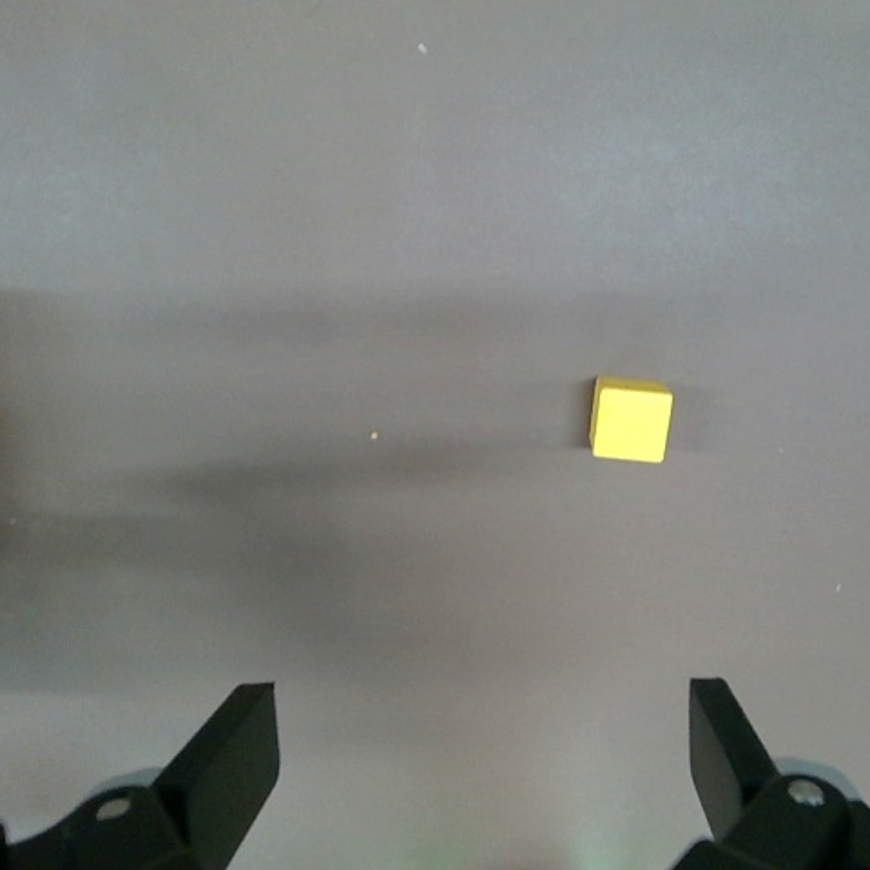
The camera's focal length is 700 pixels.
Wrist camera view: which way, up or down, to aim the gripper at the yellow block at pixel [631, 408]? Go up to aim at the yellow block at pixel [631, 408].
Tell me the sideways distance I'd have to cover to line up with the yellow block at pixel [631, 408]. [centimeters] I'd say 8.3 cm right.
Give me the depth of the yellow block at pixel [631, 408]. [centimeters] Around 48.2 cm.
